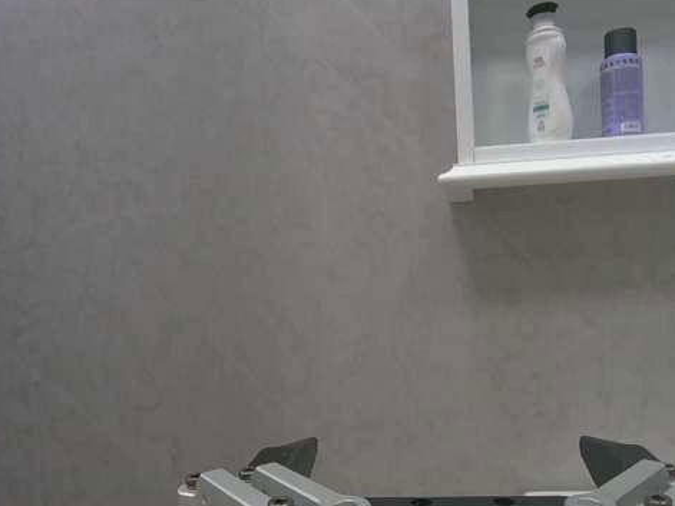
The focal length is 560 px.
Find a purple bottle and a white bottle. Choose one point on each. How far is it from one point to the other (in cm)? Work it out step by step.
Purple bottle: at (619, 83), depth ≈ 59.3 cm
White bottle: at (546, 75), depth ≈ 58.3 cm
Gap in the image plane ≈ 8.0 cm
Depth gap = 59.3 - 58.3 = 1.0 cm
Distance = sqrt(gap in the image plane^2 + depth gap^2) = sqrt(8.0^2 + 1.0^2) = 8.1 cm
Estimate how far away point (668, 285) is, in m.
0.663
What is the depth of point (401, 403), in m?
0.718
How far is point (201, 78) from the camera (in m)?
0.719
